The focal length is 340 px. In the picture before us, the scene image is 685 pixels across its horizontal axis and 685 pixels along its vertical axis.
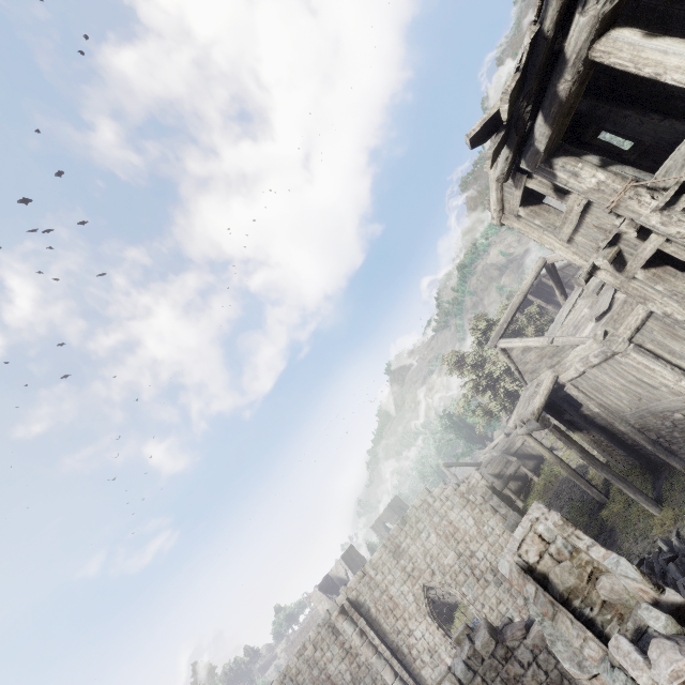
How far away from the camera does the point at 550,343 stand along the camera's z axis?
13.1m

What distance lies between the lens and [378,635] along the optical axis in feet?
57.6

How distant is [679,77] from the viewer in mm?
4398

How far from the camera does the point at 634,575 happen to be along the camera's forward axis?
14.2 ft

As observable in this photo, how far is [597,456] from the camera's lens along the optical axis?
21500 mm

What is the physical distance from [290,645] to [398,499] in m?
29.4

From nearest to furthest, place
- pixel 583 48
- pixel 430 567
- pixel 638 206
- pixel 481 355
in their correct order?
pixel 583 48, pixel 638 206, pixel 430 567, pixel 481 355

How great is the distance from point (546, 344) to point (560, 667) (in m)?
9.81

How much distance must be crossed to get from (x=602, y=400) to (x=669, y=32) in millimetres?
12510

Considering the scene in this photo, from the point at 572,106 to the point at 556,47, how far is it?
0.96 meters

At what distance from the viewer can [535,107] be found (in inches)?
264

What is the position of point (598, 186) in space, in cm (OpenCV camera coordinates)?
(475, -289, 635)

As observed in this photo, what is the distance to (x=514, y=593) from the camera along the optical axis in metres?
16.8

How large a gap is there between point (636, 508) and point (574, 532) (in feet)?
44.0

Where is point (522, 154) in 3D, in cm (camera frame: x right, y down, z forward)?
(365, -380, 693)

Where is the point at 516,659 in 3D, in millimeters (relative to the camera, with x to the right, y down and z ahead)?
(4451, 8122, 8766)

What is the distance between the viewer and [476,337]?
93.1 feet

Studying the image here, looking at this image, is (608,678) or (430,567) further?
(430,567)

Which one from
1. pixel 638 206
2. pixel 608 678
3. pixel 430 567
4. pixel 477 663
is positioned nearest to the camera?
pixel 608 678

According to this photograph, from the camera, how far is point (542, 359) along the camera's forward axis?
15.1 metres

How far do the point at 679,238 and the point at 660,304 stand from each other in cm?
217

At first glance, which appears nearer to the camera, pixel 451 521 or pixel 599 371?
pixel 599 371
